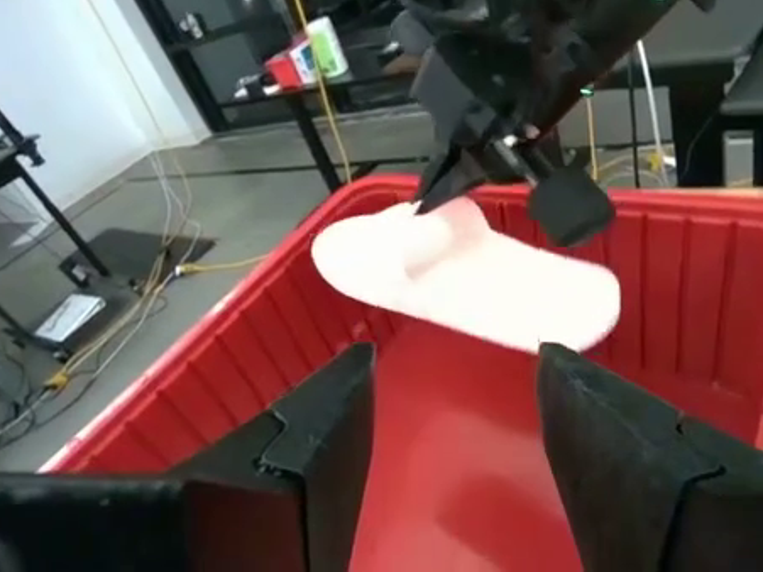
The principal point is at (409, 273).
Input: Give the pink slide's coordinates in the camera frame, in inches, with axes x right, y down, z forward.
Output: 0.6, -0.2, 16.2
